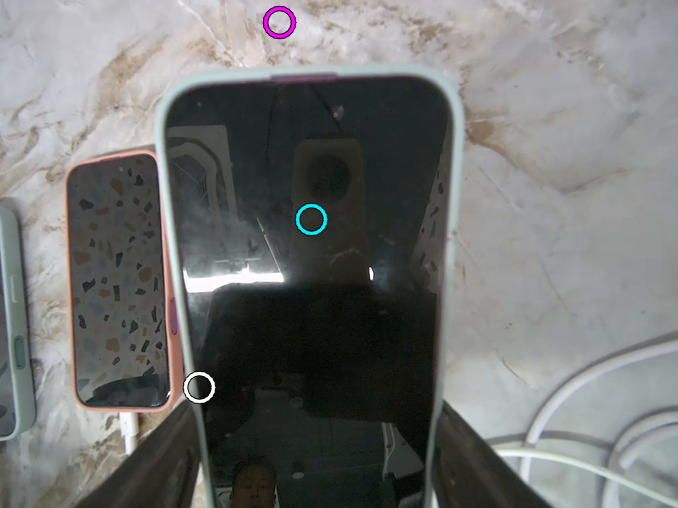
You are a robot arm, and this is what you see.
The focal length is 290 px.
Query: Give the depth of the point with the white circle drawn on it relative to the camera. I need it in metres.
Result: 0.082 m.
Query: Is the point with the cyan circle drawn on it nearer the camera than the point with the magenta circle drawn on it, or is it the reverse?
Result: The point with the cyan circle drawn on it.
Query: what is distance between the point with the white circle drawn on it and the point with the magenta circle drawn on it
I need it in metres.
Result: 0.194 m.
